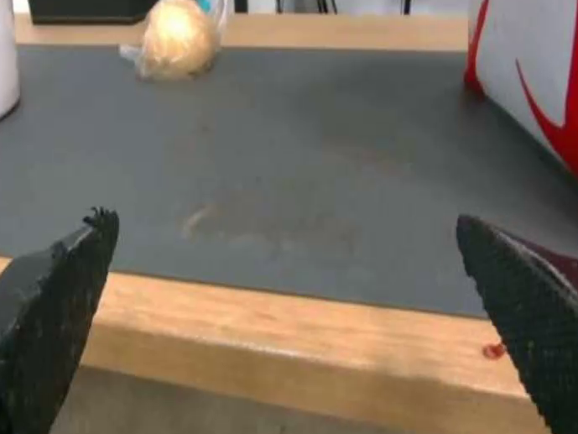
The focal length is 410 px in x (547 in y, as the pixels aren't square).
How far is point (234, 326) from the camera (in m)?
0.178
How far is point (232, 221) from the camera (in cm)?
23.5
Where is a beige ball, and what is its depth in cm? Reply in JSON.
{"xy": [180, 37], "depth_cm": 42.5}
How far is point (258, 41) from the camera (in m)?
0.583
